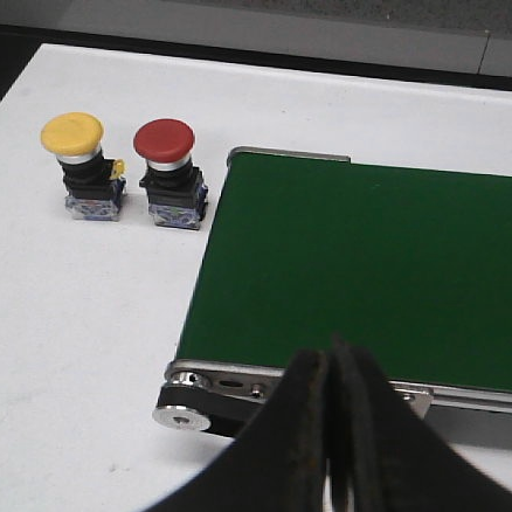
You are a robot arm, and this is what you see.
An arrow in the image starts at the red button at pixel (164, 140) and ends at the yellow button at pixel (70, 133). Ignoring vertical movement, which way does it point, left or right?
left

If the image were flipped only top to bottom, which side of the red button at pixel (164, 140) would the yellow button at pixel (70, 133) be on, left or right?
left

